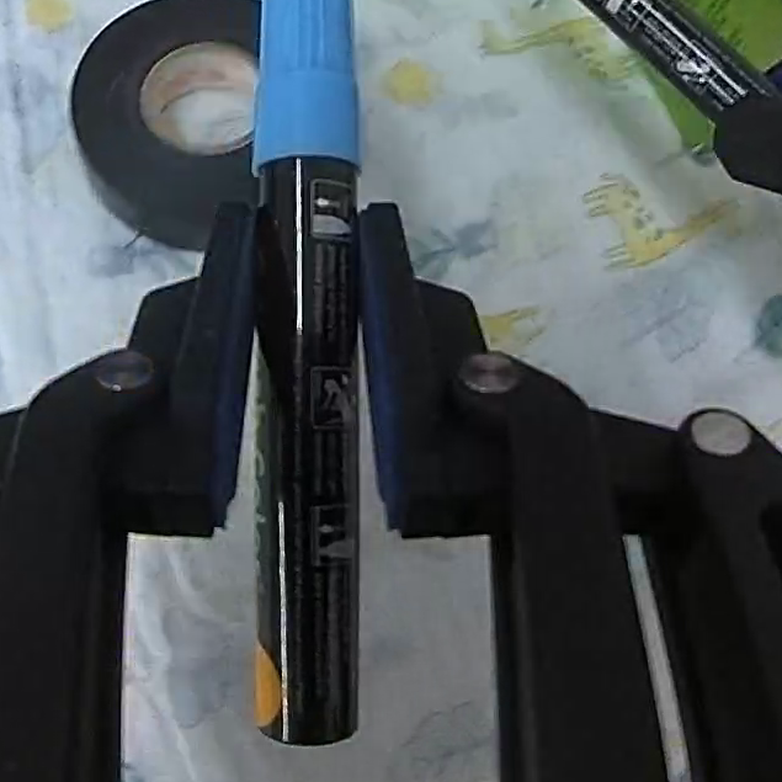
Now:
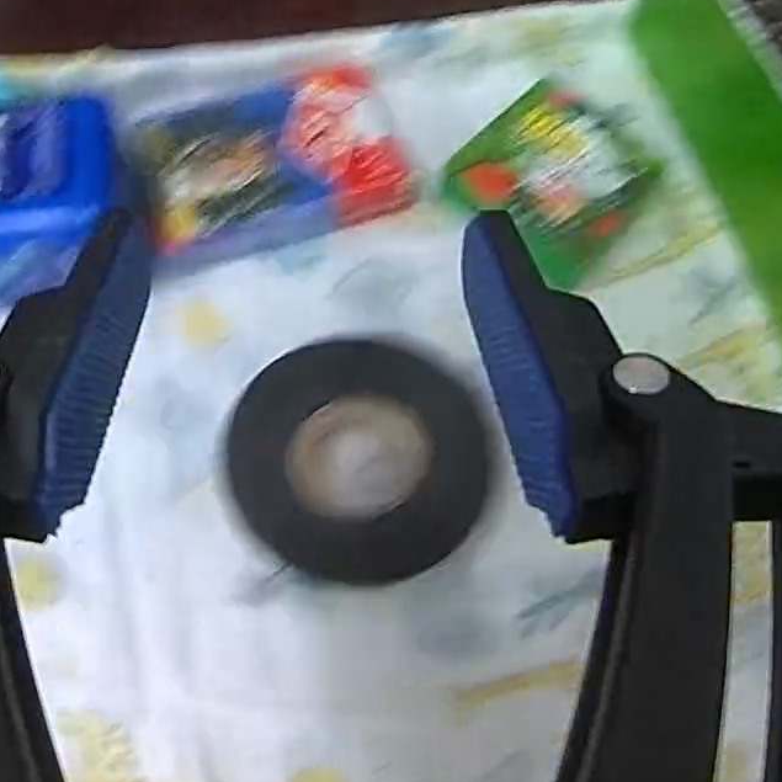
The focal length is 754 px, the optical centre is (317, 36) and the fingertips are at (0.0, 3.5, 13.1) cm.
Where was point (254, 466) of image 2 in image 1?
[102, 118]
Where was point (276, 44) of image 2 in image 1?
out of view
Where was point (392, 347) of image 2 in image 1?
out of view
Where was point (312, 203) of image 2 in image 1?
out of view
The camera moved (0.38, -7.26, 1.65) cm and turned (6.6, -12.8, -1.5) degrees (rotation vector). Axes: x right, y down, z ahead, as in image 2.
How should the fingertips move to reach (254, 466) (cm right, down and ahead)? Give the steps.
Match in image 1: (102, 118)
Lens distortion: too large to triangulate
Estimated depth ≈ 16.9 cm
Right of the camera ≈ -1.6 cm
Down from the camera ≈ 11.0 cm
Offset = (right, down, depth) - fingertips = (-1.6, 11.0, 16.9) - (0.0, 3.5, 13.1) = (-1.6, 7.5, 3.8) cm
If I closed now, would that point be between the fingertips? no
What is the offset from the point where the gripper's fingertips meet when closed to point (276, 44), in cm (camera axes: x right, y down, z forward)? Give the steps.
Match in image 1: out of view, so can't triangulate
Estimated depth ≈ 28.0 cm
Right of the camera = (x - centre x) × depth / focal length = (276 - 317) × 28.0 / 754 = -1.5 cm
Down from the camera = (y - centre y) × depth / focal length = (44 - 36) × 28.0 / 754 = 0.3 cm
Offset = (right, down, depth) - fingertips = (-1.5, 0.3, 28.0) - (0.0, 3.5, 13.1) = (-1.5, -3.2, 14.9) cm
If I closed now, would that point be between the fingertips? no
